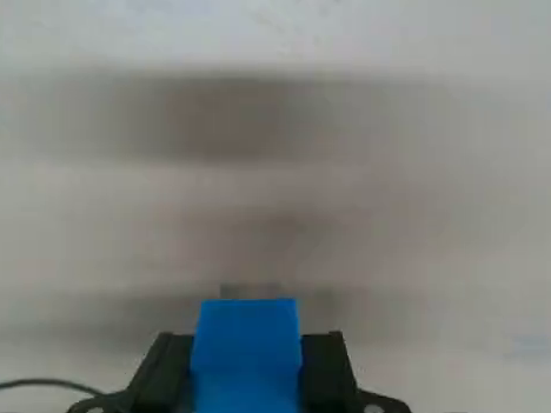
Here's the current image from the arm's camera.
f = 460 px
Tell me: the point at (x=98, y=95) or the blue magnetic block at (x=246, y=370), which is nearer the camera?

The blue magnetic block at (x=246, y=370)

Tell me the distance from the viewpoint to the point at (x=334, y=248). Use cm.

Around 19 cm

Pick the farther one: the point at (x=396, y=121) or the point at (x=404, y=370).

The point at (x=404, y=370)

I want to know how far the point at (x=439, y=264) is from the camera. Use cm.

Around 19 cm

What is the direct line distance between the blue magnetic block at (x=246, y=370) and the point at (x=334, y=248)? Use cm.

Around 8 cm

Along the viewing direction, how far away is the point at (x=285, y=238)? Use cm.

Around 18 cm

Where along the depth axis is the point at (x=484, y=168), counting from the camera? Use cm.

Around 18 cm

